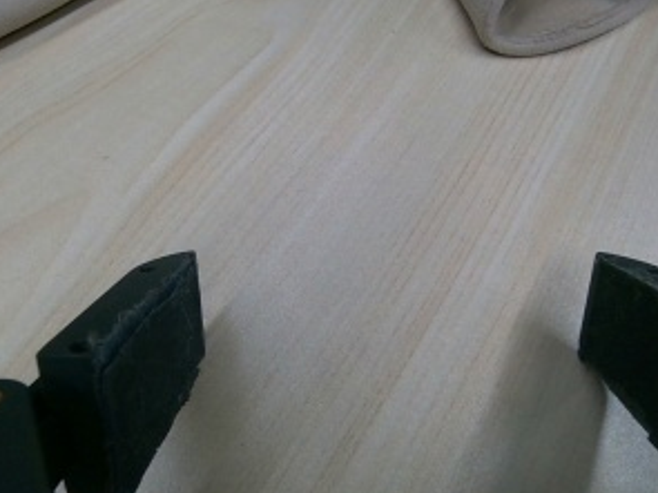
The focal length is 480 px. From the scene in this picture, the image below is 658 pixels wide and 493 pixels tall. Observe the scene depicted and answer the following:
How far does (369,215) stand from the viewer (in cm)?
11.9

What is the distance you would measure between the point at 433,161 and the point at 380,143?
1.5 centimetres

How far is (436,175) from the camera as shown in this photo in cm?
12.4

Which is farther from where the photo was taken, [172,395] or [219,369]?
[219,369]

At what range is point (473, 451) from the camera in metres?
0.093

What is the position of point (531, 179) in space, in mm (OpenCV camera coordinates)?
(53, -17, 123)

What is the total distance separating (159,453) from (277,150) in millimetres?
77

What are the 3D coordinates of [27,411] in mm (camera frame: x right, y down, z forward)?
(-34, 19, 56)

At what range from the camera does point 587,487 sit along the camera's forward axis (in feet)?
0.291

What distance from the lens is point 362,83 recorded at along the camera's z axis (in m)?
0.141

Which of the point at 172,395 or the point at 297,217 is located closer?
the point at 172,395

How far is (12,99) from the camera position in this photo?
0.460ft

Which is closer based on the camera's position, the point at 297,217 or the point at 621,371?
the point at 621,371

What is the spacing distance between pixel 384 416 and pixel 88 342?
58mm

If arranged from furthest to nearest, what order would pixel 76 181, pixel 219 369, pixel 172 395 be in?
pixel 76 181 > pixel 219 369 > pixel 172 395

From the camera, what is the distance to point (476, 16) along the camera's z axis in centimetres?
14.4

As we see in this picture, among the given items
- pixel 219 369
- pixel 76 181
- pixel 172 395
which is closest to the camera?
pixel 172 395

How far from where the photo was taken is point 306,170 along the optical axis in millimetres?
126

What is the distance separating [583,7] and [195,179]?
0.137 meters

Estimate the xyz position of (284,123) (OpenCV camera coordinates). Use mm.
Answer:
(-12, -34, 134)

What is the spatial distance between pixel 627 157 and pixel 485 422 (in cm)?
8.3

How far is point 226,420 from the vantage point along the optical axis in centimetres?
9.7

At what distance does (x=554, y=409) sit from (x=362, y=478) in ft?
0.135
